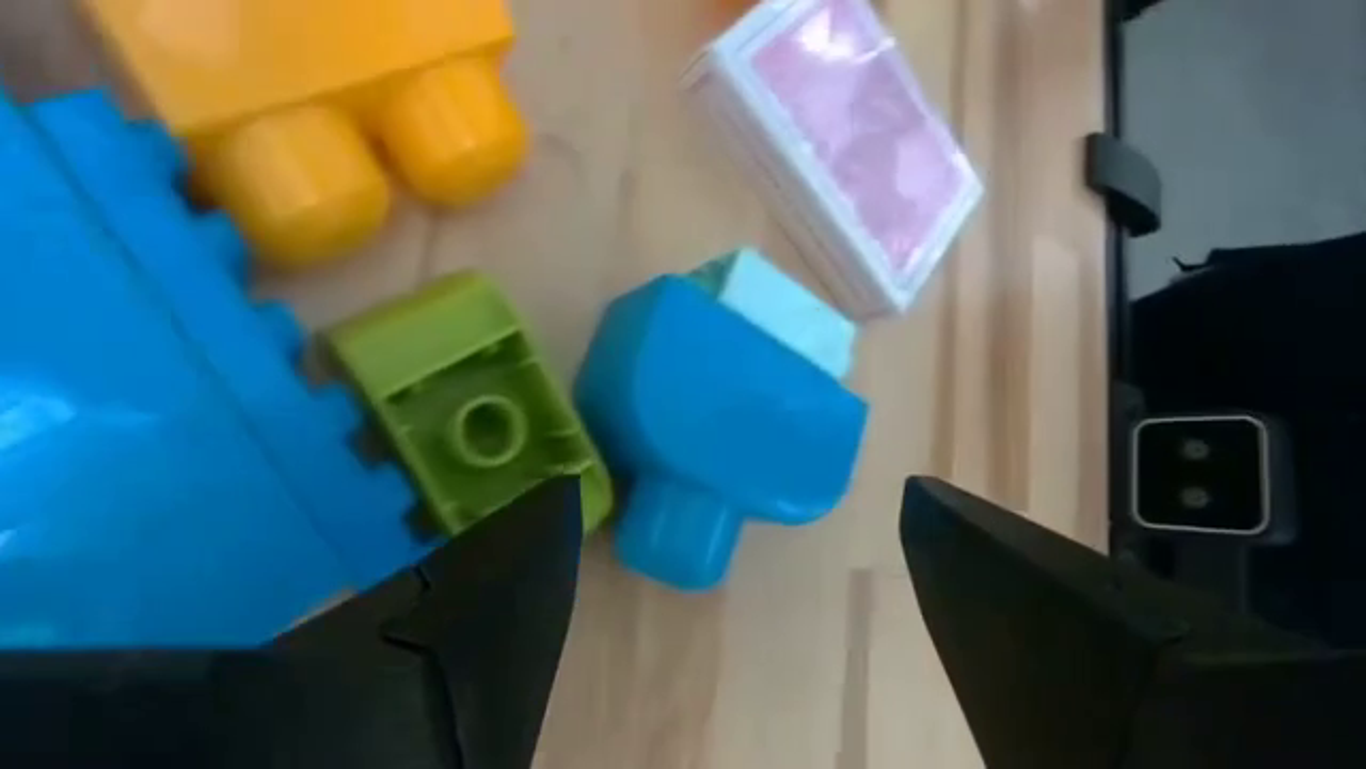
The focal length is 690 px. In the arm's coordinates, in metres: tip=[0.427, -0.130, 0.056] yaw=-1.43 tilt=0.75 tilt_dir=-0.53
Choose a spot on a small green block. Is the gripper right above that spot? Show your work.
Small green block: at (472, 417)
Spot straight below the gripper: (633, 519)
Offset right in the picture ~ -0.034 m
Offset up in the picture ~ 0.019 m
Picture right, in the arm's axes = (cos(yaw), sin(yaw)) = (cos(-1.43), sin(-1.43)) = (0.140, -0.990)
Picture up, in the arm's axes = (-sin(yaw), cos(yaw)) = (0.990, 0.140)
Move = offset right * picture right + offset up * picture up = -0.034 * (0.140, -0.990) + 0.019 * (0.990, 0.140) = (0.014, 0.036) m
Goal = tip + move = (0.427, -0.130) + (0.014, 0.036) = (0.441, -0.094) m
Distance to move = sqrt(0.014**2 + 0.036**2) = 0.039 m
Lined up (within 0.02 m)? 0.039 >= 0.02, so no
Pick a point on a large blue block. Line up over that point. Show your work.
Large blue block: at (129, 447)
Spot straight below the gripper: (633, 519)
Offset right in the picture ~ -0.084 m
Offset up in the picture ~ 0.008 m
Picture right, in the arm's axes = (cos(yaw), sin(yaw)) = (cos(-1.43), sin(-1.43)) = (0.140, -0.990)
Picture up, in the arm's axes = (-sin(yaw), cos(yaw)) = (0.990, 0.140)
Move = offset right * picture right + offset up * picture up = -0.084 * (0.140, -0.990) + 0.008 * (0.990, 0.140) = (-0.004, 0.084) m
Goal = tip + move = (0.427, -0.130) + (-0.004, 0.084) = (0.423, -0.046) m
Distance to move = sqrt((-0.004)**2 + 0.084**2) = 0.084 m
Already lined up (within 0.02 m)? 0.084 >= 0.02, so no
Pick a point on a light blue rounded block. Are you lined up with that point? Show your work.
Light blue rounded block: at (788, 312)
Spot straight below the gripper: (633, 519)
Offset right in the picture ~ 0.034 m
Offset up in the picture ~ 0.048 m
Picture right, in the arm's axes = (cos(yaw), sin(yaw)) = (cos(-1.43), sin(-1.43)) = (0.140, -0.990)
Picture up, in the arm's axes = (-sin(yaw), cos(yaw)) = (0.990, 0.140)
Move = offset right * picture right + offset up * picture up = 0.034 * (0.140, -0.990) + 0.048 * (0.990, 0.140) = (0.052, -0.027) m
Goal = tip + move = (0.427, -0.130) + (0.052, -0.027) = (0.479, -0.157) m
Distance to move = sqrt(0.052**2 + (-0.027)**2) = 0.059 m
Lined up (within 0.02 m)? 0.059 >= 0.02, so no
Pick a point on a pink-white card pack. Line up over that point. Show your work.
Pink-white card pack: at (842, 139)
Spot straight below the gripper: (633, 519)
Offset right in the picture ~ 0.063 m
Offset up in the picture ~ 0.106 m
Picture right, in the arm's axes = (cos(yaw), sin(yaw)) = (cos(-1.43), sin(-1.43)) = (0.140, -0.990)
Picture up, in the arm's axes = (-sin(yaw), cos(yaw)) = (0.990, 0.140)
Move = offset right * picture right + offset up * picture up = 0.063 * (0.140, -0.990) + 0.106 * (0.990, 0.140) = (0.114, -0.048) m
Goal = tip + move = (0.427, -0.130) + (0.114, -0.048) = (0.541, -0.178) m
Distance to move = sqrt(0.114**2 + (-0.048)**2) = 0.124 m
Already lined up (within 0.02 m)? 0.124 >= 0.02, so no
